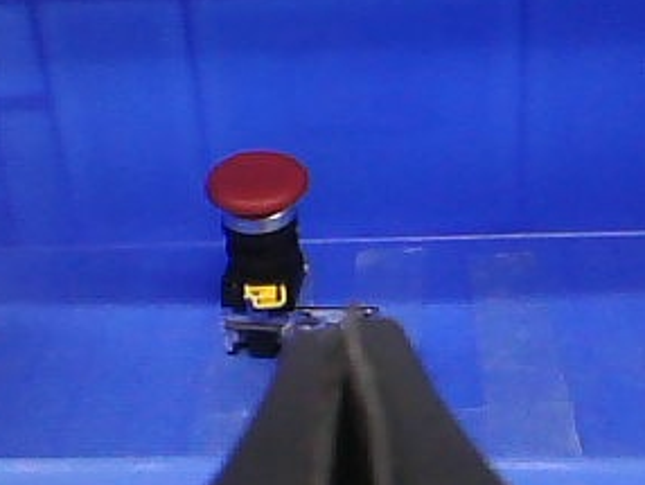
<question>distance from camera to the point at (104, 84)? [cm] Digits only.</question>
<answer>47.4</answer>
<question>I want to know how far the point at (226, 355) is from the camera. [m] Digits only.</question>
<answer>0.457</answer>
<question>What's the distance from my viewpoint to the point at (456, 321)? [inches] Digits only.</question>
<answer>18.3</answer>
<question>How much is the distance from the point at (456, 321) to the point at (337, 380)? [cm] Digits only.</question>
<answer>36.8</answer>
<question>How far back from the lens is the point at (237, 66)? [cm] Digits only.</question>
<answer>46.5</answer>
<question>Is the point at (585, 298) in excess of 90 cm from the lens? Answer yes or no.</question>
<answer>No</answer>
